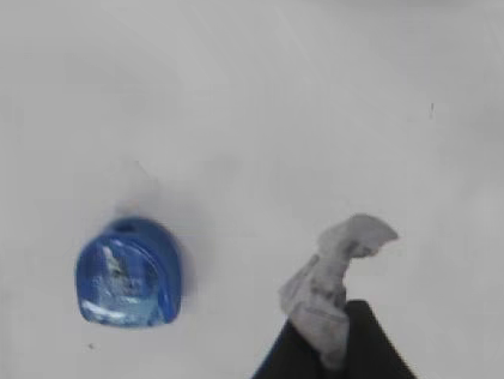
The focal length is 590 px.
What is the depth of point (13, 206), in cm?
23.2
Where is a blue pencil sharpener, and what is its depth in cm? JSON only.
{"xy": [129, 266], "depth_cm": 21.8}
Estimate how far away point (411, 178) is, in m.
0.223
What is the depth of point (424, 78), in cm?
21.0
